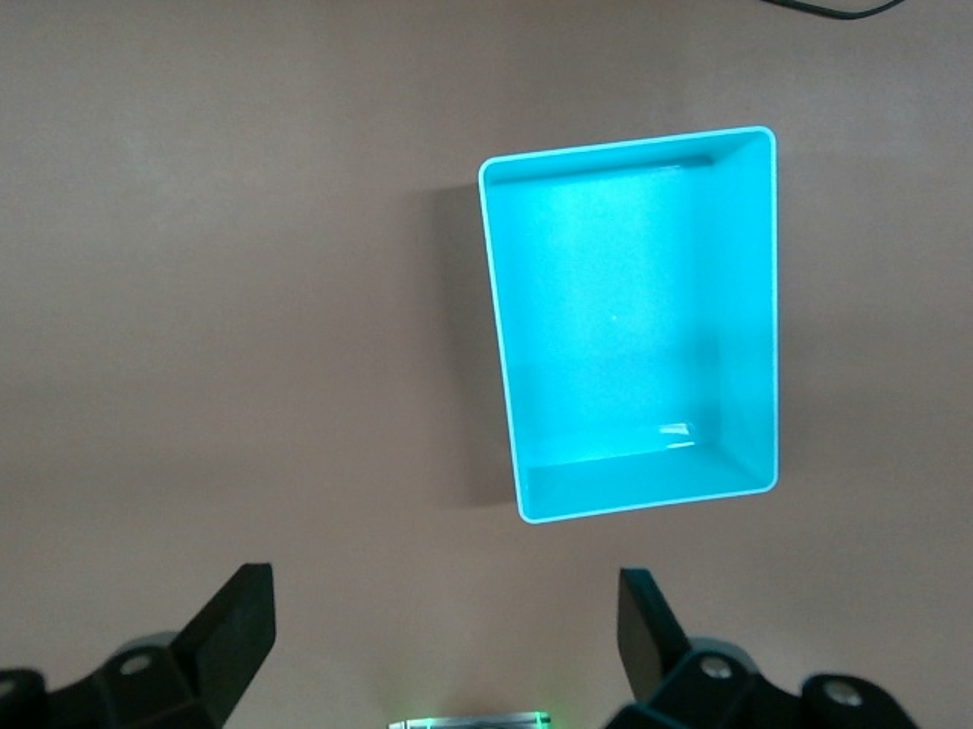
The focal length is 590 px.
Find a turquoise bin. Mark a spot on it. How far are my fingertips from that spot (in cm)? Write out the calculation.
Where the fingertips would meet: pixel (451, 580), depth ≈ 16.4 cm
Turquoise bin: pixel (633, 249), depth ≈ 58.4 cm
Forward = object depth − fingertip depth = 58.4 − 16.4 = 42.0 cm
Right of the fingertips ≈ 15.3 cm
Down from the fingertips ≈ -17.6 cm
Straight-line distance = √(forward² + right² + down²) = √(42.0² + 15.3² + (-17.6)²) = 48.0 cm
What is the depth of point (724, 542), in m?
0.663
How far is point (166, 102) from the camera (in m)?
0.537
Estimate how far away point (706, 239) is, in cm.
58.4
